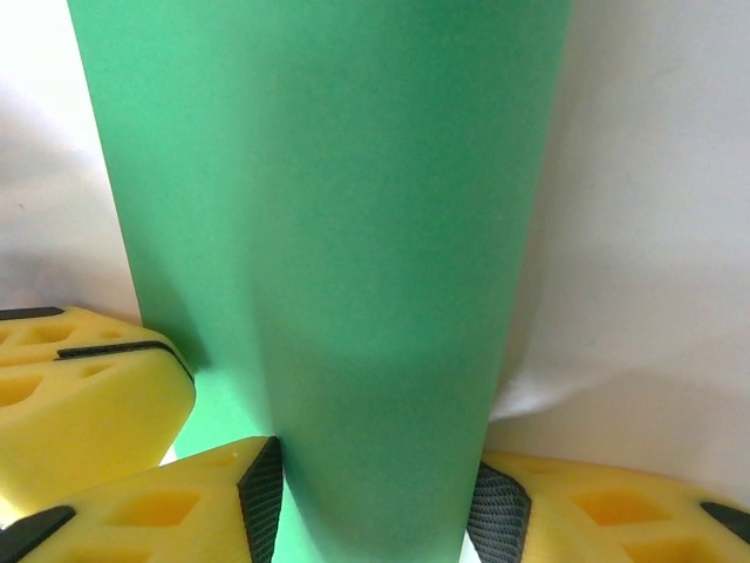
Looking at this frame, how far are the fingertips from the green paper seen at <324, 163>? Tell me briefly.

Roughly 2.5 in.

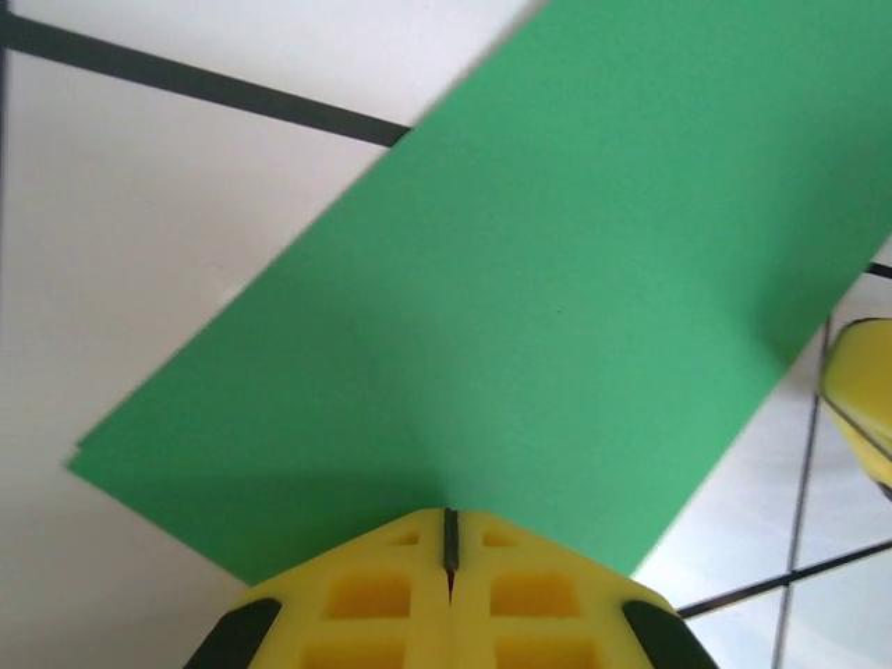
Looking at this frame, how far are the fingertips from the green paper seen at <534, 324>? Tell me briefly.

Roughly 1.6 in.

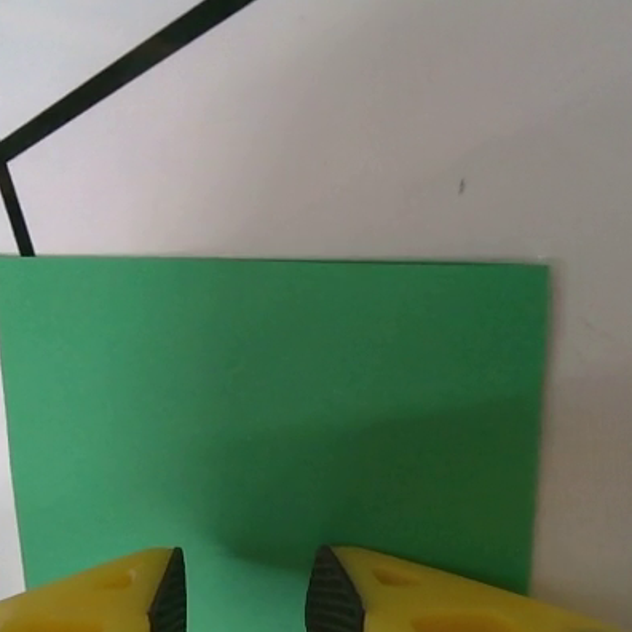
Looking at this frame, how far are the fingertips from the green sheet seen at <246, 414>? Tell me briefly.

Roughly 1.0 in.

